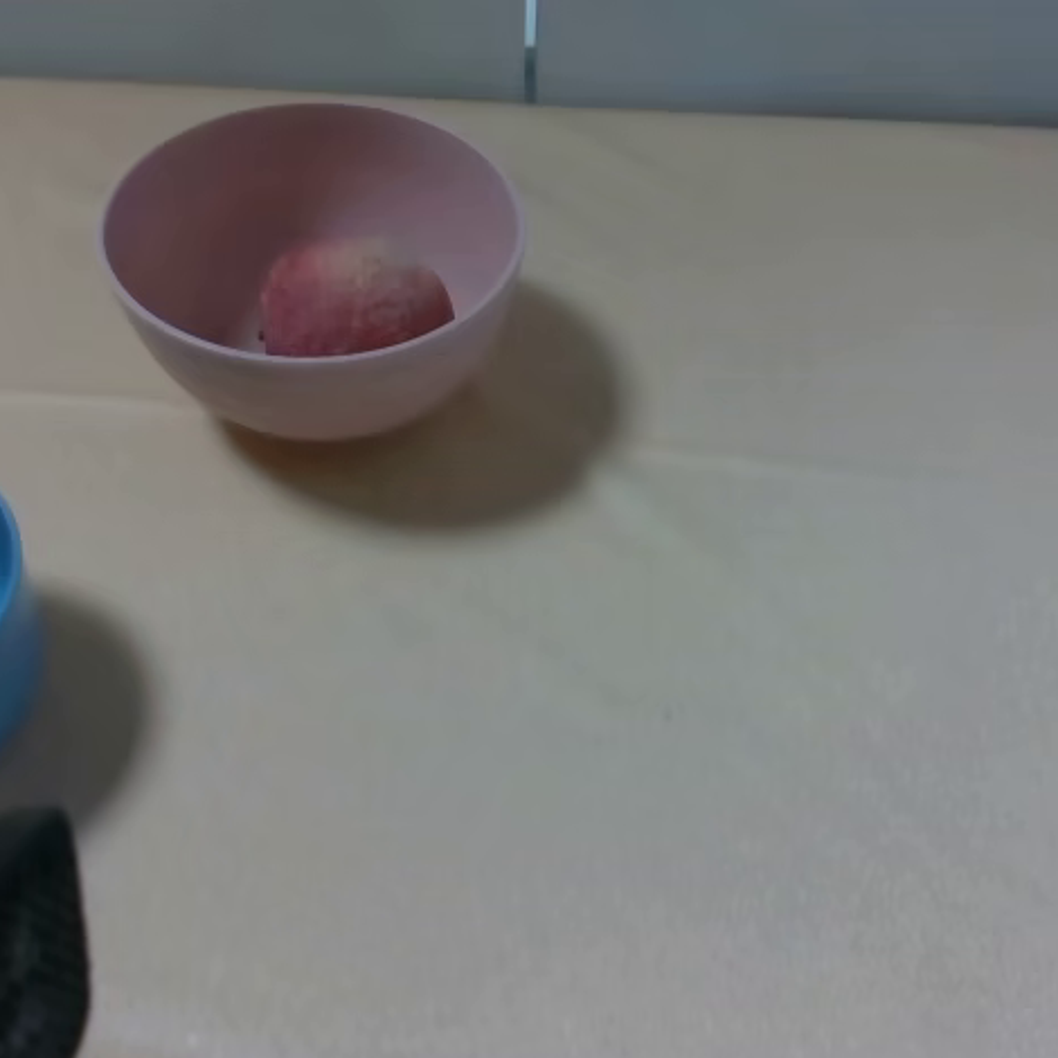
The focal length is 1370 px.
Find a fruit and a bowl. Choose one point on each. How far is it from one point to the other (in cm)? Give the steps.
Fruit: at (354, 300), depth ≈ 47.7 cm
Bowl: at (199, 203), depth ≈ 52.9 cm
Offset in the image plane ≈ 8.1 cm
Depth offset = 52.9 - 47.7 = 5.2 cm
Total distance = sqrt(offset in the image plane^2 + depth offset^2) = sqrt(8.1^2 + 5.2^2) = 9.6 cm
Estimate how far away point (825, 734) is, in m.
0.442
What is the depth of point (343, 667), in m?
0.451
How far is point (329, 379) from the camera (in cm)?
44.7
